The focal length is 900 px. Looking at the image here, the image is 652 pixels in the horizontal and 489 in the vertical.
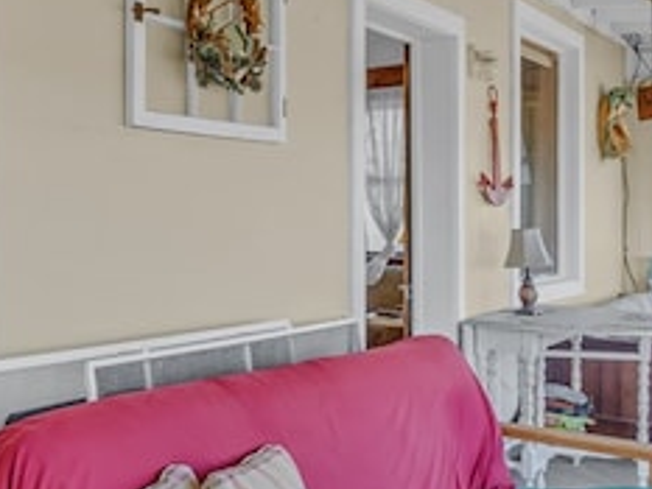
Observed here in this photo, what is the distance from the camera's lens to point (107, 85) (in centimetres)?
219

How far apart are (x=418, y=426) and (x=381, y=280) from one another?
260cm

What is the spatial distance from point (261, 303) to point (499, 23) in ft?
7.87

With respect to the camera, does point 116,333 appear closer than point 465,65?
Yes

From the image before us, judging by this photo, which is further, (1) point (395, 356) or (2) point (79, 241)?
(1) point (395, 356)

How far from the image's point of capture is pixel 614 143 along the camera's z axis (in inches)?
235

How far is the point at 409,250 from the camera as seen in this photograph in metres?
4.28

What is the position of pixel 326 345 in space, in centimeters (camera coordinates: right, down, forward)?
(-1, 34, 303)

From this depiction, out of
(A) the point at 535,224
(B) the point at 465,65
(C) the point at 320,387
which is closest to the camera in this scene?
(C) the point at 320,387

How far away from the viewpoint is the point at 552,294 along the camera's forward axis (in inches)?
204

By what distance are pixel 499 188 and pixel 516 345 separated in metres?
0.79

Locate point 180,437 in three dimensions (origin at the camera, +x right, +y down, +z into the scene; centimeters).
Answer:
(-31, 41, 188)

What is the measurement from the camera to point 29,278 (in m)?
1.98

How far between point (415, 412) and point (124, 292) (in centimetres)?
90

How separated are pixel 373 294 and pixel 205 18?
2912mm

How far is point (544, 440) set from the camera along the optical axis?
2.91 m

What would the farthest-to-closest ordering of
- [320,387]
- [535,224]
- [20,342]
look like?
[535,224]
[320,387]
[20,342]

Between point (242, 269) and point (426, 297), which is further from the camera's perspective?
point (426, 297)

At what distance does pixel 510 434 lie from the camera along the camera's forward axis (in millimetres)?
3003

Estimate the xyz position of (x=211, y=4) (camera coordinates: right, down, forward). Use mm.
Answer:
(-320, -661, 2452)

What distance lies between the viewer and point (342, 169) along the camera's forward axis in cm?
320

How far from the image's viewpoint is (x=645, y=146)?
23.0 ft

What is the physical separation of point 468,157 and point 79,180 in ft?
8.12
